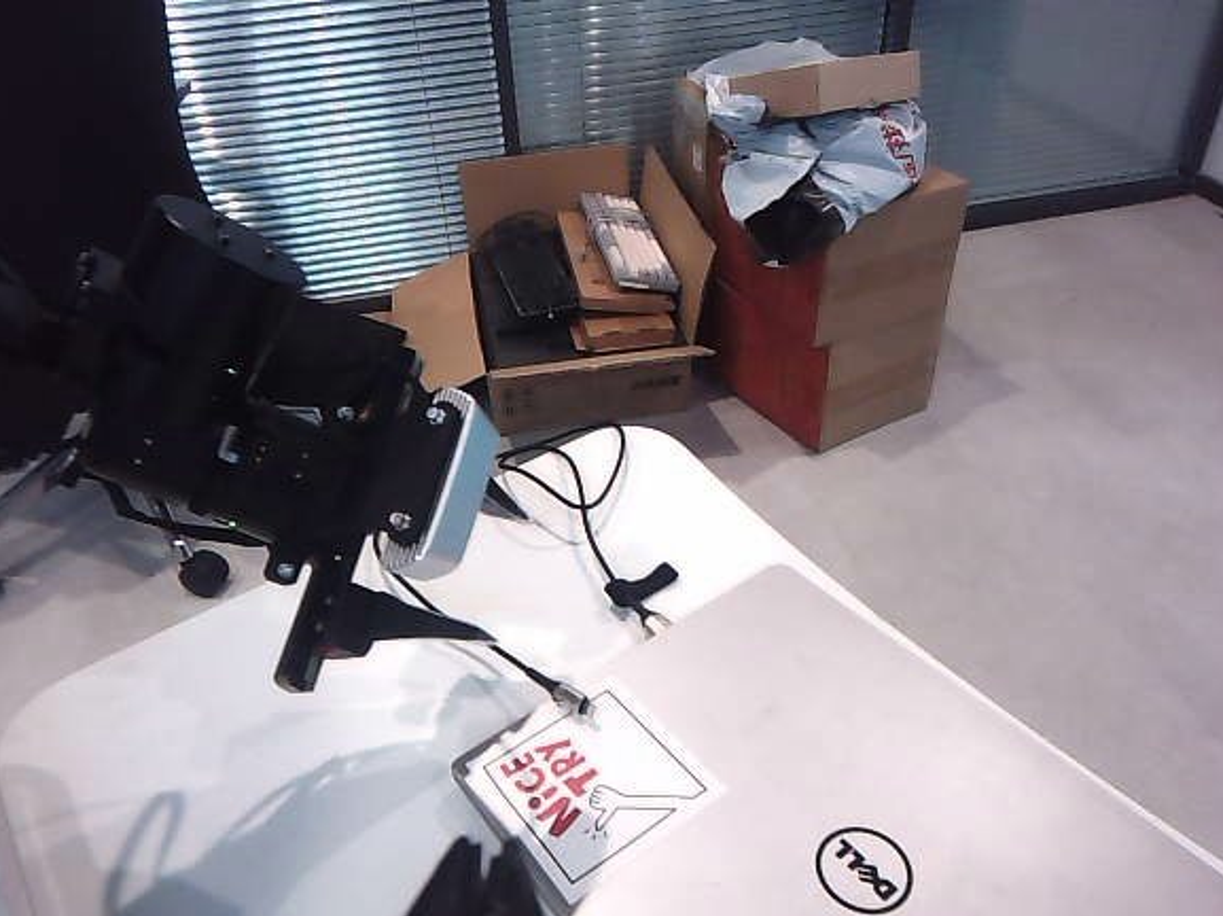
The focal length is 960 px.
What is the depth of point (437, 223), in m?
2.238
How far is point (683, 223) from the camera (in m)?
1.945
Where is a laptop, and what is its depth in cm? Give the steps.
Position in the image: (861, 847)
Endpoints: (471, 793), (1120, 793)
Span in the image = 1120 - 471 = 649 px
True span ~ 29.5 cm
Depth = focal length * true span / span in the image = 960 * 29.5 / 649 = 43.6 cm
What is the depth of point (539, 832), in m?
0.440
